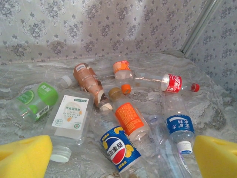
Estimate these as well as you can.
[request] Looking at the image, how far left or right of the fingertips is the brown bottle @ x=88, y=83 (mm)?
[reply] Something like 91 mm left.
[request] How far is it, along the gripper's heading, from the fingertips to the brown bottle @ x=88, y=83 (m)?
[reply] Still 0.298 m.
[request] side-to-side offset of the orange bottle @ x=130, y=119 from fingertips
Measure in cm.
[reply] Probably 2.0 cm right.
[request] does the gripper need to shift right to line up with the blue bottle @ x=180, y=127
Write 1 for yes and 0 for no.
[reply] 1
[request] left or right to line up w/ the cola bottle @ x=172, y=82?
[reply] It's right for the cola bottle @ x=172, y=82.
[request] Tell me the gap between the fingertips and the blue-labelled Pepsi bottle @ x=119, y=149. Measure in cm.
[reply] The fingertips are 20.9 cm from the blue-labelled Pepsi bottle @ x=119, y=149.
